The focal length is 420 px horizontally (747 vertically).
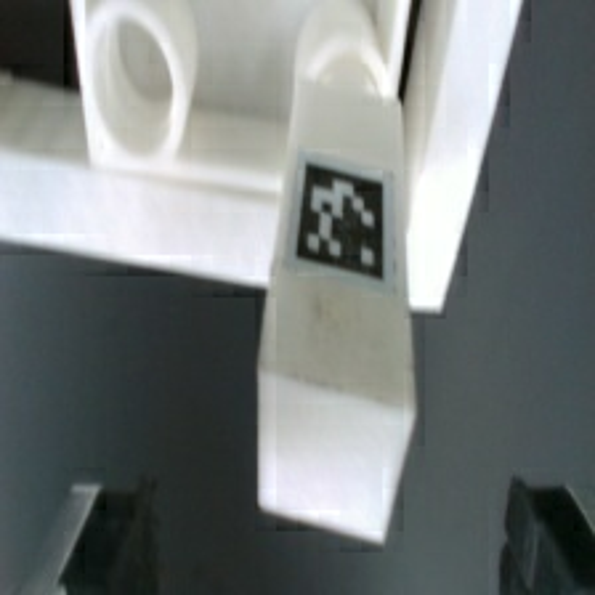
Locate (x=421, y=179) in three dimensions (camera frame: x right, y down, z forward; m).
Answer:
(0.042, -0.022, 0.148)

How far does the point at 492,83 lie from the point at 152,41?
119mm

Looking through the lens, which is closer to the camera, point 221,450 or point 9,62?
point 9,62

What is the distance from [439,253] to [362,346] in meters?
0.085

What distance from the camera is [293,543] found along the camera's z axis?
10.44 inches

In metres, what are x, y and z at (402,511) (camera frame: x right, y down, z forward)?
(0.062, 0.076, 0.259)

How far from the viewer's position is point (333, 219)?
99mm

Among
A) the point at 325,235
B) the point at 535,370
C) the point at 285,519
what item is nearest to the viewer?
the point at 325,235

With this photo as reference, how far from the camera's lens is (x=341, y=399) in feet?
0.266

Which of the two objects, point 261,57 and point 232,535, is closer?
point 261,57

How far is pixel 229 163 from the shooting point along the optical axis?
5.76 inches

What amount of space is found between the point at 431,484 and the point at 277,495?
0.181 m

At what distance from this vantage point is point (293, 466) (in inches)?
3.58

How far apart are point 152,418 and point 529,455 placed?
0.704 feet

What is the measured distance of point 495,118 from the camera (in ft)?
0.571

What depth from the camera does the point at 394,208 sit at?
0.103m

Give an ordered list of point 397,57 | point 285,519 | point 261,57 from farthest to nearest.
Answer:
point 285,519
point 261,57
point 397,57

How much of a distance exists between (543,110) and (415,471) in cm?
12.9

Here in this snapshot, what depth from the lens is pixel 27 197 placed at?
0.145 meters

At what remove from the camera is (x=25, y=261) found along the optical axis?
189 mm

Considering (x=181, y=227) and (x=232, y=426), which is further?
(x=232, y=426)

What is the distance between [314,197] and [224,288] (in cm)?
10.4

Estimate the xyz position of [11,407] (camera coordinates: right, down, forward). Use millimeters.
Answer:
(-151, 34, 218)
